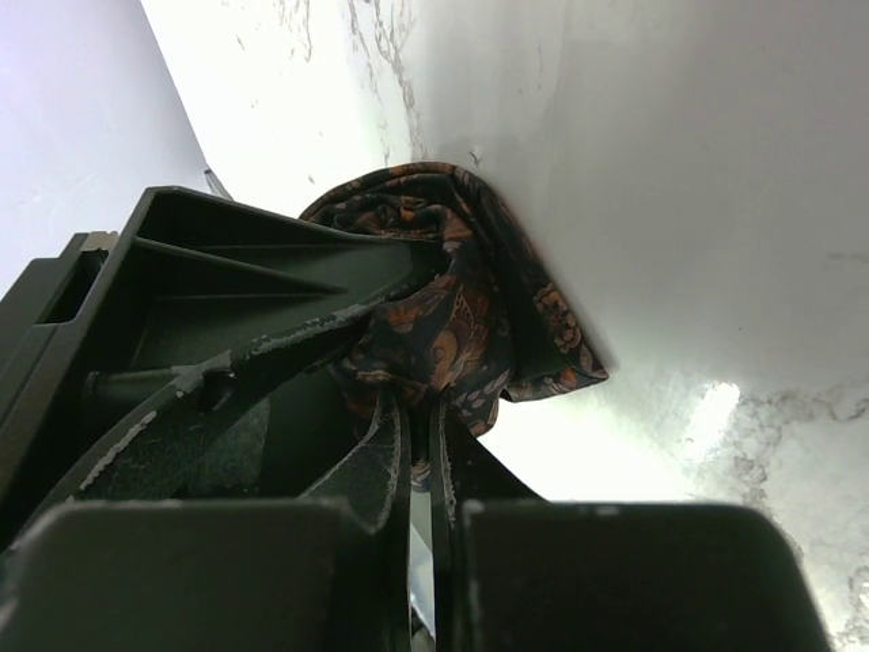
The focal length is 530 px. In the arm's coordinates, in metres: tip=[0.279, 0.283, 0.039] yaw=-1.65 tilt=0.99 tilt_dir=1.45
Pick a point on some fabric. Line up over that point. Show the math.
Fabric: pixel (441, 340)
Spot straight below the gripper: (520, 347)
Gap right in the picture ≈ 0.003 m
Gap up in the picture ≈ 0.027 m
Picture right, in the arm's axes = (cos(yaw), sin(yaw)) = (cos(-1.65), sin(-1.65)) = (-0.079, -0.997)
Picture up, in the arm's axes = (-sin(yaw), cos(yaw)) = (0.997, -0.079)
Move = gap right · picture right + gap up · picture up = 0.003 · (-0.079, -0.997) + 0.027 · (0.997, -0.079) = (0.027, -0.005) m
New position = tip + move = (0.279, 0.283) + (0.027, -0.005) = (0.306, 0.278) m
Distance to move = √(0.027² + (-0.005)²) = 0.027 m
Already lined up (within 0.02 m)? 0.027 ≥ 0.02, so no
